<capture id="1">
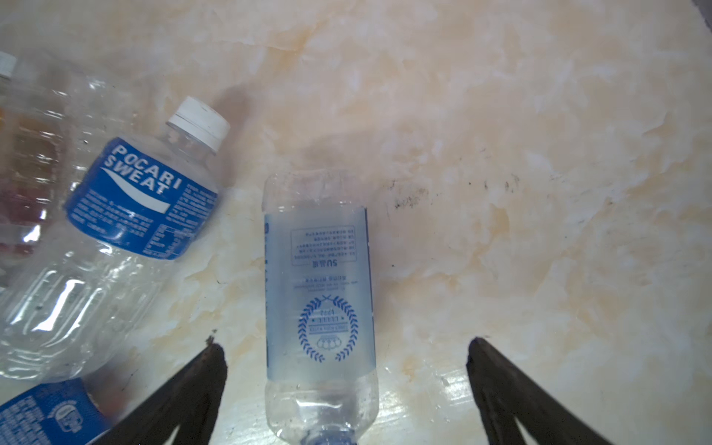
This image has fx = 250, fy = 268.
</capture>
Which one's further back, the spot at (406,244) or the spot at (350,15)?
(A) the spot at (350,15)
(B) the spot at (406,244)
A
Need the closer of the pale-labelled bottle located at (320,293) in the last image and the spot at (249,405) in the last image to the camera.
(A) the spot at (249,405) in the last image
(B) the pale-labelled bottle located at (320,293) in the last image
B
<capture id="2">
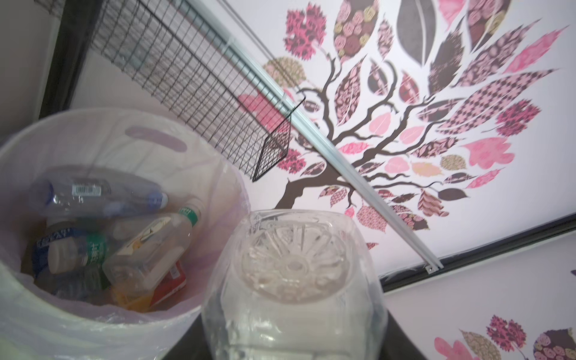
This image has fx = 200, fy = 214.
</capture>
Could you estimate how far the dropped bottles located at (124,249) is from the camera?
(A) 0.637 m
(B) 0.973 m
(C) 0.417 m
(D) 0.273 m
D
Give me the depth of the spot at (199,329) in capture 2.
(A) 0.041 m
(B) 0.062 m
B
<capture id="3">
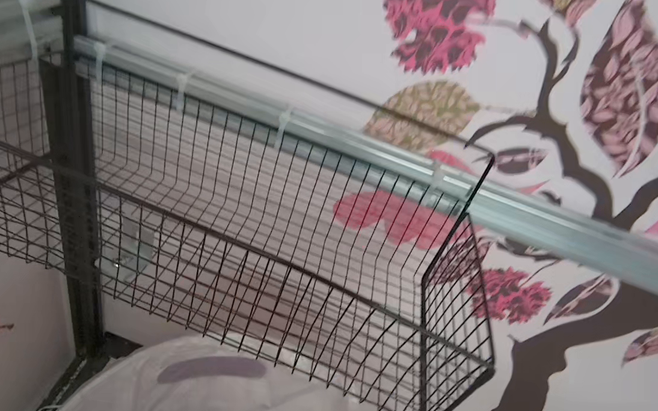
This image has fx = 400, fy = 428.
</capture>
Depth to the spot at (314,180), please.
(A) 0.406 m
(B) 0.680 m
A
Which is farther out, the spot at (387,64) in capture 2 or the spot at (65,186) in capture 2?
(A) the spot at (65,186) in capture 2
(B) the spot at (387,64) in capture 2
B
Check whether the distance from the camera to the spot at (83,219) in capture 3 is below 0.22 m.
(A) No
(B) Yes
A
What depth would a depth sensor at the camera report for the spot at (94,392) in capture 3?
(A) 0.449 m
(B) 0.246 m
B
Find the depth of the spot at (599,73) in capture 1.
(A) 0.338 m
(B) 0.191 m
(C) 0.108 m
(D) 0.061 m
B
